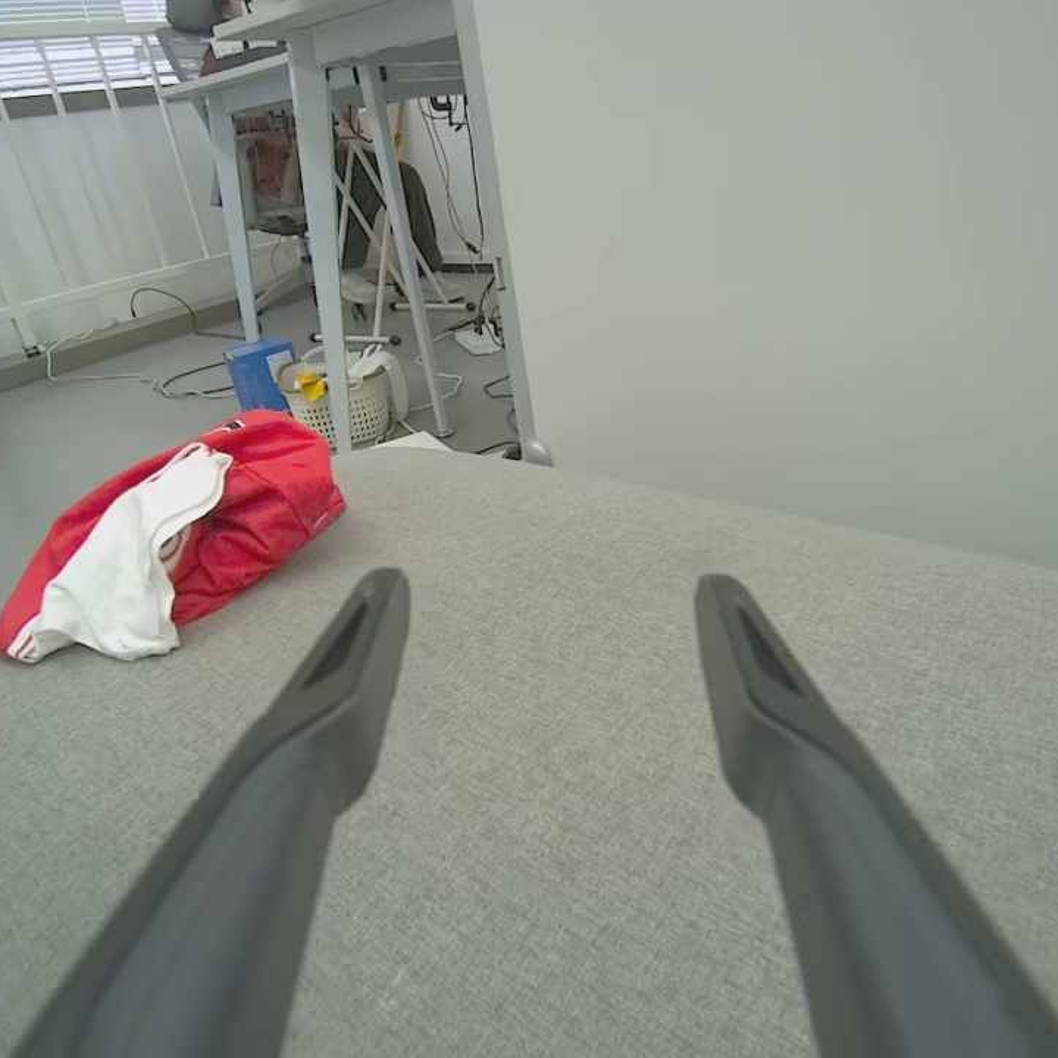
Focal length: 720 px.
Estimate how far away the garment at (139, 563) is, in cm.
37.3
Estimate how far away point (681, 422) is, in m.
0.677
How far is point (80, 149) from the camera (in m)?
2.456
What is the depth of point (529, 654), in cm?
31.4
